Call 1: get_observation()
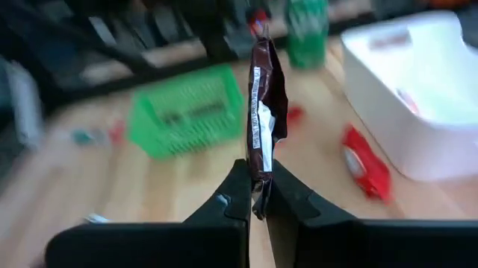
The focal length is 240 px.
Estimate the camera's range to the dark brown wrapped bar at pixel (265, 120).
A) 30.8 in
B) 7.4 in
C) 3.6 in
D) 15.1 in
C)
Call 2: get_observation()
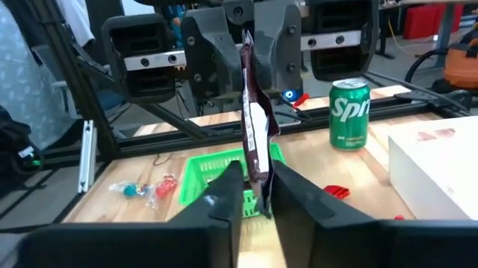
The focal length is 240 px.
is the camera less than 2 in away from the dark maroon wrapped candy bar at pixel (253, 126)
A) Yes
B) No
B)
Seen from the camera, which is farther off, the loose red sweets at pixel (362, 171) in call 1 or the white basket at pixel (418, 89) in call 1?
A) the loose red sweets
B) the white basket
B)
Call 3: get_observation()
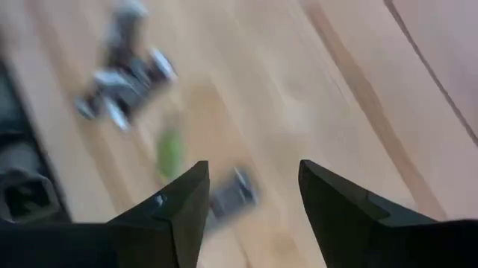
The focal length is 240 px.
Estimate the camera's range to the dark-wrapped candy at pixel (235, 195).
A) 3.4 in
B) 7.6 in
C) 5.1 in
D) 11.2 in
B)
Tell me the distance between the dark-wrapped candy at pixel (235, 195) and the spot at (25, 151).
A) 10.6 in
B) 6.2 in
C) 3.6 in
A)
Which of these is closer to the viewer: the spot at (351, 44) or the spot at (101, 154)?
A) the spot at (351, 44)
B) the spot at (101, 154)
A)
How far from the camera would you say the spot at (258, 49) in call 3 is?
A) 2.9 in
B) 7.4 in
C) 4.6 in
B)
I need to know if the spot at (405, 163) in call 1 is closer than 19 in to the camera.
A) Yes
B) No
A)
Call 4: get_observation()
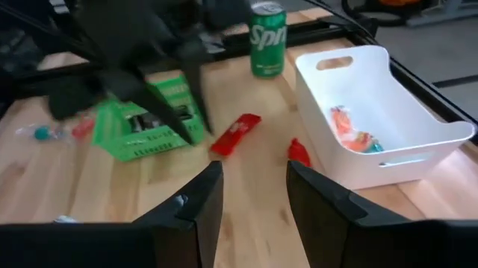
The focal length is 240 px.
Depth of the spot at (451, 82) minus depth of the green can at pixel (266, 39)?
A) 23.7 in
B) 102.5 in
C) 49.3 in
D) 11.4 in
C)
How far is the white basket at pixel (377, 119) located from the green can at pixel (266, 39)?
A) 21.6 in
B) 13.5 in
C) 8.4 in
C)
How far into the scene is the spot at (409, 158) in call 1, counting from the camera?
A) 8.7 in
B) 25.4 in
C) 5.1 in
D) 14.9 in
A)
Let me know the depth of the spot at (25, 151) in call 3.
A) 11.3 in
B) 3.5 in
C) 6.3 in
A)
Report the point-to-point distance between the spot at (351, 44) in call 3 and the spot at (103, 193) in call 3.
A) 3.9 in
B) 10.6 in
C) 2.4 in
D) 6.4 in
B)
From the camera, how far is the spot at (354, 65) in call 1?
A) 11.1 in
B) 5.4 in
A)
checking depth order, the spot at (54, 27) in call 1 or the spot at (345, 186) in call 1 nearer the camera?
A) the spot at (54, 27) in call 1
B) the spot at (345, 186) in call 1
B)
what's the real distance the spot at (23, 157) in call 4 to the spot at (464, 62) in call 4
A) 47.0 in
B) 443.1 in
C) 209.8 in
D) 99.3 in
D)
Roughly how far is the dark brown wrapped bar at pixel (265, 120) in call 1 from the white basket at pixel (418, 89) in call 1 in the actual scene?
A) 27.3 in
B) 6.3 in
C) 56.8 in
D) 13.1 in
D)
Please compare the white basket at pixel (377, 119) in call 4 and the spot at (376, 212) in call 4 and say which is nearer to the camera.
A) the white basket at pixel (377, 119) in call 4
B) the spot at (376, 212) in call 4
B)
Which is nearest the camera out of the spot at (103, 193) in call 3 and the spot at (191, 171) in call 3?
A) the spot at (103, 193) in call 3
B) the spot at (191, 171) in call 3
B)
